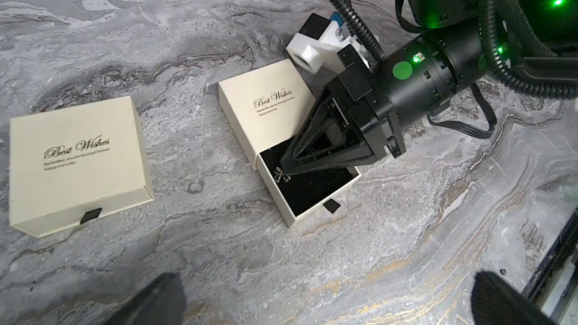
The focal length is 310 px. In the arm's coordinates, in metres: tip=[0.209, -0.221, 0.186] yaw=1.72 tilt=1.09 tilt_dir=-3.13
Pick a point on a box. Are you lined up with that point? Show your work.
Box: pixel (78, 156)
Spot straight below the gripper: (269, 320)
Gap right in the picture ≈ -0.155 m
Gap up in the picture ≈ 0.093 m
Picture right, in the arm's axes = (cos(yaw), sin(yaw)) = (cos(1.72), sin(1.72)) = (-0.149, 0.989)
Picture up, in the arm's axes = (-sin(yaw), cos(yaw)) = (-0.989, -0.149)
Move = gap right * picture right + gap up * picture up = -0.155 * (-0.149, 0.989) + 0.093 * (-0.989, -0.149) = (-0.069, -0.167) m
Goal = tip + move = (0.209, -0.221) + (-0.069, -0.167) = (0.140, -0.388) m
Length of the move = sqrt((-0.069)^2 + (-0.167)^2) = 0.181 m
Lined up (within 0.02 m)? 0.181 >= 0.02, so no
